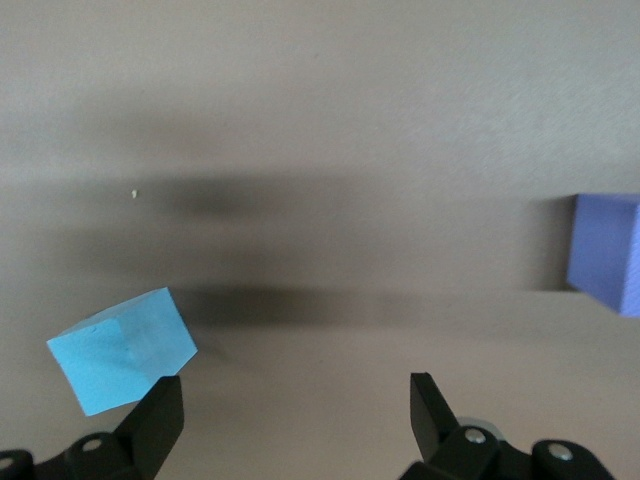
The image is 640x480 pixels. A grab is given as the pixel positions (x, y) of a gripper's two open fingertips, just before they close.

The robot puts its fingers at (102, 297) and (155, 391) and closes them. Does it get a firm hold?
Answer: Yes

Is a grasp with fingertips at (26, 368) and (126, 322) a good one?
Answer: No

